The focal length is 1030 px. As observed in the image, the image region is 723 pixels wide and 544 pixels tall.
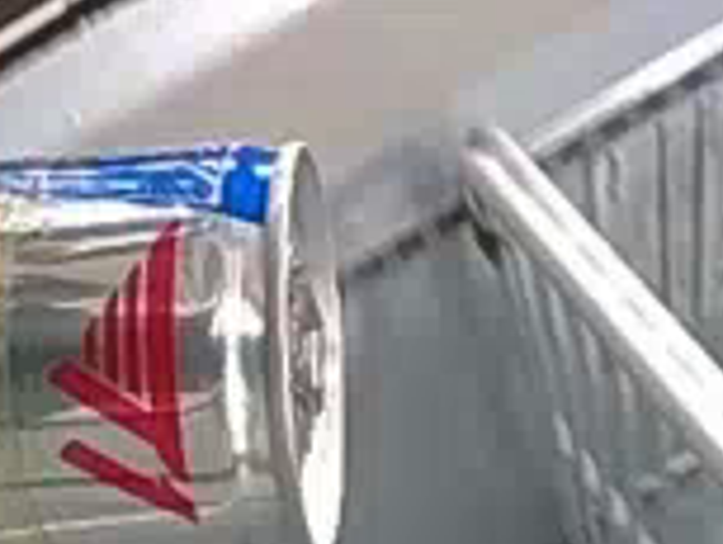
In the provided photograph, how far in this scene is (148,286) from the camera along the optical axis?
0.111 m

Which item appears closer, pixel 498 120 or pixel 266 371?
pixel 266 371

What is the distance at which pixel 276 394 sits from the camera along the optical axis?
11.2 cm

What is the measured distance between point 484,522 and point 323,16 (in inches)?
11.54

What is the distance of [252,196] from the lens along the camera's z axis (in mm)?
119

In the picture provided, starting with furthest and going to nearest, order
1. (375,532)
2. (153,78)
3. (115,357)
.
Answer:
(375,532), (153,78), (115,357)

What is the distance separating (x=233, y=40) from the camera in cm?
25.5

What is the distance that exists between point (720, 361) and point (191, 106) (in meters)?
0.294

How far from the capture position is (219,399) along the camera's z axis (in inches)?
4.34

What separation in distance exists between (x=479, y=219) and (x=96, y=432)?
0.679 feet

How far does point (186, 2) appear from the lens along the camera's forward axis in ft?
0.876

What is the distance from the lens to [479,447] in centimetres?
42.7

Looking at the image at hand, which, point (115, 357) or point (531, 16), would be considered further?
point (531, 16)

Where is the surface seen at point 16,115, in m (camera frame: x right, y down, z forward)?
(-0.091, -0.041, 0.266)

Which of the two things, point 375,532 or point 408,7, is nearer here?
point 408,7

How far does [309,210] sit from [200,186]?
0.018m

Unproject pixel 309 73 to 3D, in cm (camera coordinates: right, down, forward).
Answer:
(-1.4, -5.0, 26.7)

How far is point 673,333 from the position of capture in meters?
0.225

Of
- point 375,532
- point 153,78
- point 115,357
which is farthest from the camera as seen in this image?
point 375,532

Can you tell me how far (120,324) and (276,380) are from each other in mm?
18

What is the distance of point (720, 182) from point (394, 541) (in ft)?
0.670

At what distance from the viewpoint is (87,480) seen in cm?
11.2

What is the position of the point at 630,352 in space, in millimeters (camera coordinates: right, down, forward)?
(57, 18, 225)
